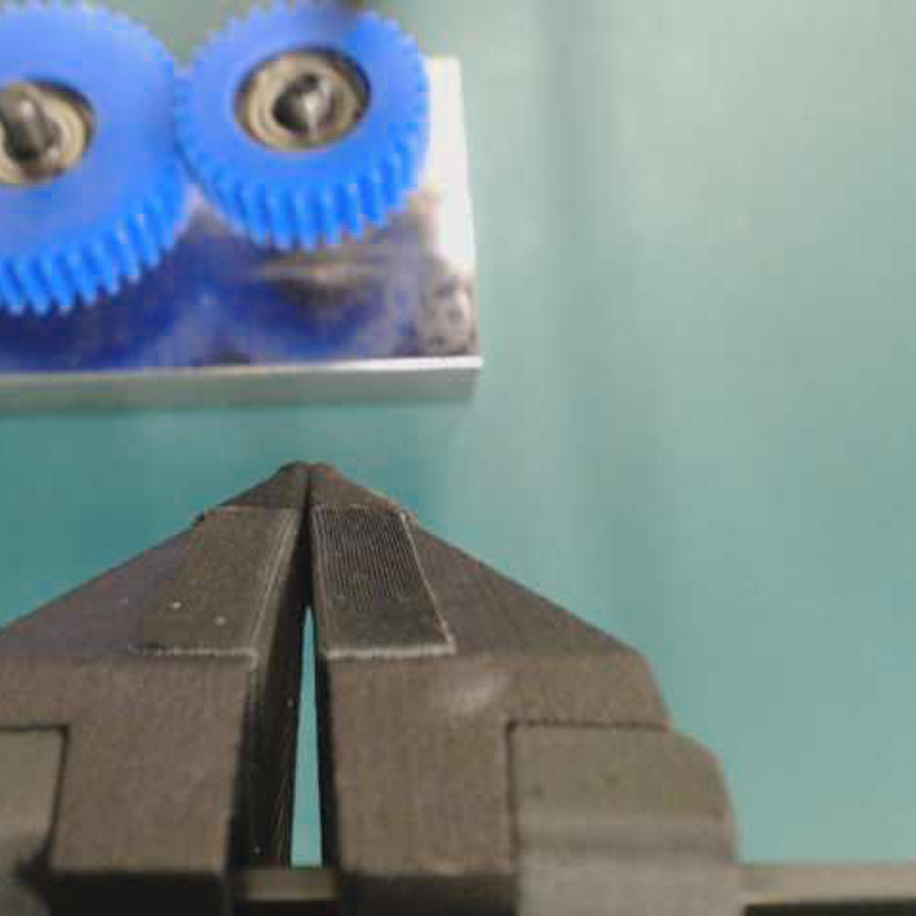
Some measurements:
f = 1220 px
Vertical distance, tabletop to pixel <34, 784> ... 23 centimetres
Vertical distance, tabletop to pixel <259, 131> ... 7 centimetres
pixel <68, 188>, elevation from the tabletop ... 6 centimetres
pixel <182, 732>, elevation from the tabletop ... 23 centimetres
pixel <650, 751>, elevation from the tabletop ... 23 centimetres
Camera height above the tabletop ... 30 centimetres
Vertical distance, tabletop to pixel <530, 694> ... 23 centimetres
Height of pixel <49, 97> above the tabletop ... 6 centimetres
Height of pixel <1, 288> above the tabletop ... 5 centimetres
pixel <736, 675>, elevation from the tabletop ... 0 centimetres
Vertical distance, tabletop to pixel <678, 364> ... 0 centimetres
